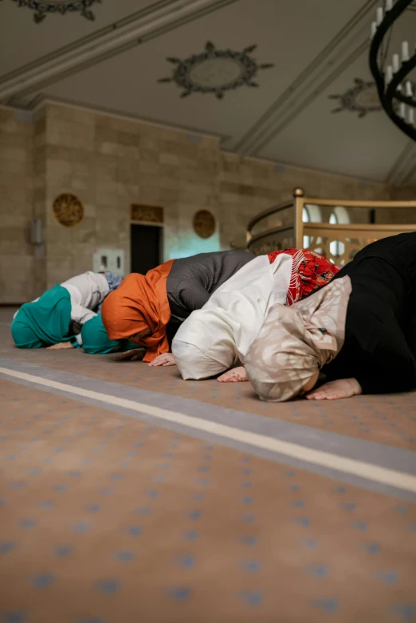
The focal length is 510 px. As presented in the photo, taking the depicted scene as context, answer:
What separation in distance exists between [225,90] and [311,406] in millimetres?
7523

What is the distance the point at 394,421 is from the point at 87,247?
7.41 metres

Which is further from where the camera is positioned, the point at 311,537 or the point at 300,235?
the point at 300,235

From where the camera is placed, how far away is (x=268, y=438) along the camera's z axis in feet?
3.80

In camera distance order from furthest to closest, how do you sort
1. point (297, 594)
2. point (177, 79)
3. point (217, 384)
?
point (177, 79), point (217, 384), point (297, 594)

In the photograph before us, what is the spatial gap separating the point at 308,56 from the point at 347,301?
6.71 m

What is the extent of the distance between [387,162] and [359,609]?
39.1 feet

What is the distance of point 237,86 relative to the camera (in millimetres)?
7855

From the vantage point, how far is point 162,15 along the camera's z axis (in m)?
6.16

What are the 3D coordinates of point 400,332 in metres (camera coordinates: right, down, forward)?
(0.57, 0.06, 1.51)

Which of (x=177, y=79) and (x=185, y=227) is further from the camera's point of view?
(x=185, y=227)

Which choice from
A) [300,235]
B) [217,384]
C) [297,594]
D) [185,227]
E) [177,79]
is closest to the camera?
[297,594]

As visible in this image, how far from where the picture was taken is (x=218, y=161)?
381 inches

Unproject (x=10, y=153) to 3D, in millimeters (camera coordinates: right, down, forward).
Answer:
(-3086, -2482, 7992)

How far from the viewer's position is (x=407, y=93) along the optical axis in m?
4.89

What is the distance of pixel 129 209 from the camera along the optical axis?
341 inches

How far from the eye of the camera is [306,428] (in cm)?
122

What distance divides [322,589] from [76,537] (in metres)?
0.35

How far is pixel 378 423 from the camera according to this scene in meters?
1.27

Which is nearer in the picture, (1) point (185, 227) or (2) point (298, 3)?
(2) point (298, 3)

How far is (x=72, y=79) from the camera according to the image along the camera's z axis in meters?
7.25

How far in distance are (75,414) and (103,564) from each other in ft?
2.51

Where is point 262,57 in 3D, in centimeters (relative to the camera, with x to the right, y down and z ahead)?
(76, -355, 714)
